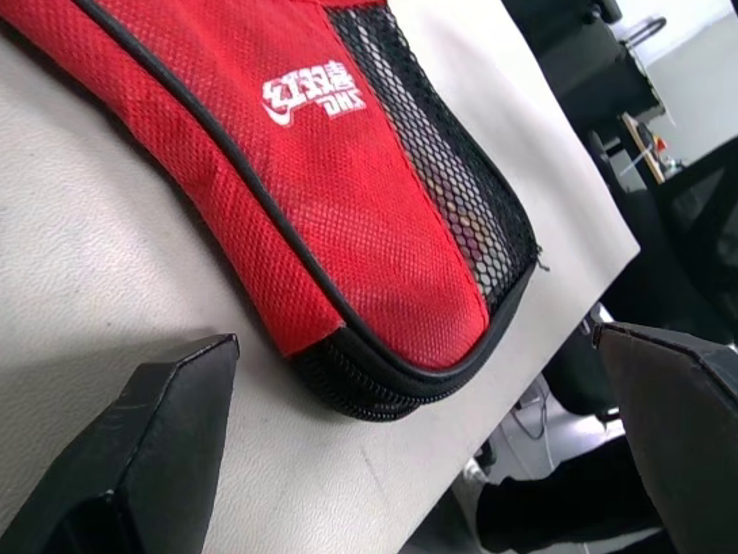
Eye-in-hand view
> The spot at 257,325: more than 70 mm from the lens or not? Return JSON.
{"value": true}
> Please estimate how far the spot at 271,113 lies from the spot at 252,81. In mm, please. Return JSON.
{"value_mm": 10}
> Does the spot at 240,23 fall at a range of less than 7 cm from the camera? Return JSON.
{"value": false}
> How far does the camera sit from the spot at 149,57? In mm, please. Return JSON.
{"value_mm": 107}
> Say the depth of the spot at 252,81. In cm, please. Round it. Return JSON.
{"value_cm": 13}
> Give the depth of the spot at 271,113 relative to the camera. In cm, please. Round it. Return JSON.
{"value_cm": 13}
